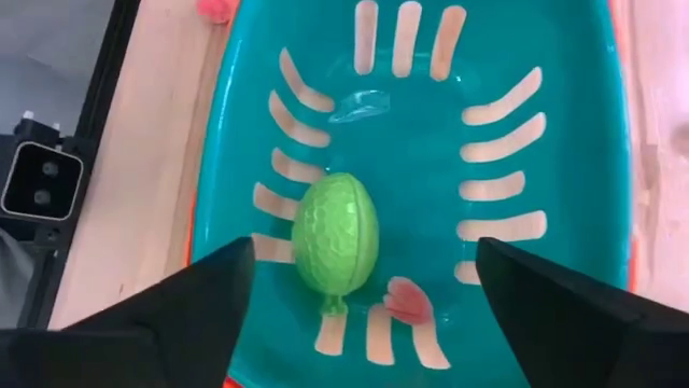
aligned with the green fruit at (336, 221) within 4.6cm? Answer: Yep.
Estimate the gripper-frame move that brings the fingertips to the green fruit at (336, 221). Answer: Left by 1.5cm, then down by 2.2cm, then forward by 7.0cm.
